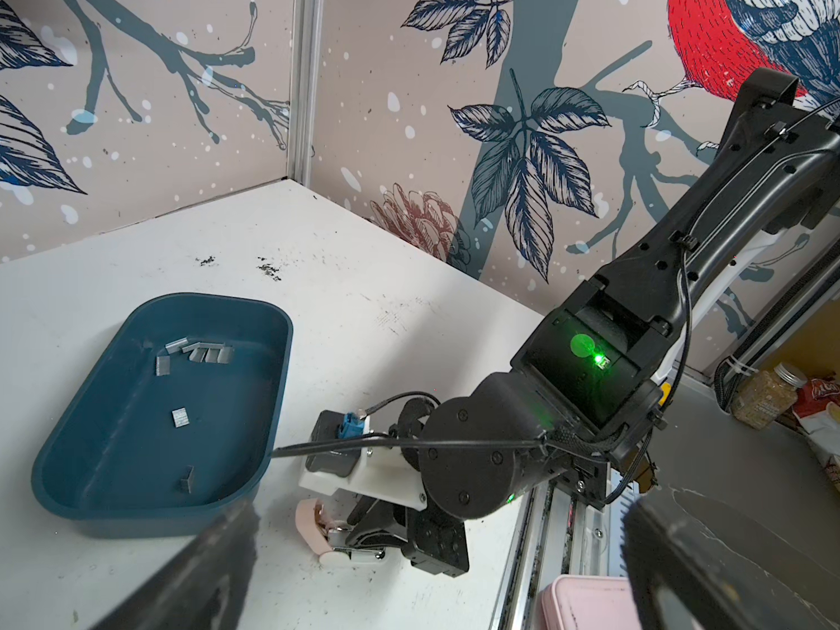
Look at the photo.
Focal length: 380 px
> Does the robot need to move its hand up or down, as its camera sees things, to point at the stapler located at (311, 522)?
Down.
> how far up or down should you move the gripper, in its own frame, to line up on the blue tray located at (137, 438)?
19 cm down.
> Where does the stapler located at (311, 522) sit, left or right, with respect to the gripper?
Left.
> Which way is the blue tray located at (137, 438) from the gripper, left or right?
Left.
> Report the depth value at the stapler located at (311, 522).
30 cm.
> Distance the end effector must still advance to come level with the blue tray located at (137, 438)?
22 cm.
